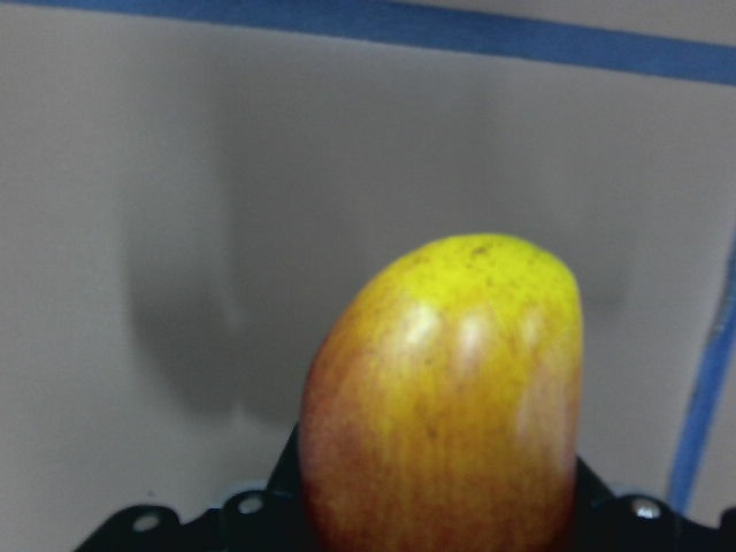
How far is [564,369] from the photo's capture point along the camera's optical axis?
0.134 meters

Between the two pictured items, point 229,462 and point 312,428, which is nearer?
point 312,428

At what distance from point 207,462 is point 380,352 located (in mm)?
95

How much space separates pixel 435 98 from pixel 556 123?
0.040 meters

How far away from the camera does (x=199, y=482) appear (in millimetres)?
186

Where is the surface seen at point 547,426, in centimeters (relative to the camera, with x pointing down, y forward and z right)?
(3.6, 12.5, 4.1)

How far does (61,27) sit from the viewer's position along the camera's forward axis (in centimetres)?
15.4

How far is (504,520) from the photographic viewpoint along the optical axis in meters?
0.119

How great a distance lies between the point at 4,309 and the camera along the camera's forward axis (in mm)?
169

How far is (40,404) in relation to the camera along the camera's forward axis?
0.175 metres

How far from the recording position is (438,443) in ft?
0.393

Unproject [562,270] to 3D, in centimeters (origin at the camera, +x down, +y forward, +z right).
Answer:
(-0.1, 15.9, 5.7)

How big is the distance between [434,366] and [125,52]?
12.7 centimetres

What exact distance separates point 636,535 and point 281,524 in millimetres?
68

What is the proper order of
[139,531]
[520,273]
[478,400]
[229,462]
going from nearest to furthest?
[139,531] < [478,400] < [520,273] < [229,462]

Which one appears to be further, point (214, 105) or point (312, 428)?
point (214, 105)

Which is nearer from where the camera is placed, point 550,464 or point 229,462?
point 550,464

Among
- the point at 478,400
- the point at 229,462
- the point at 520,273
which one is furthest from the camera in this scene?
the point at 229,462

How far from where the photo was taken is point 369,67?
16.3 cm

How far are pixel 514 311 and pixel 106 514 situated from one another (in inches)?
6.21

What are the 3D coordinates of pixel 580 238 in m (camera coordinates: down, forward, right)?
(-0.012, 0.180, 0.070)

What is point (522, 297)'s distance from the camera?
0.450ft

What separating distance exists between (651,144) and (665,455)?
4.57 inches
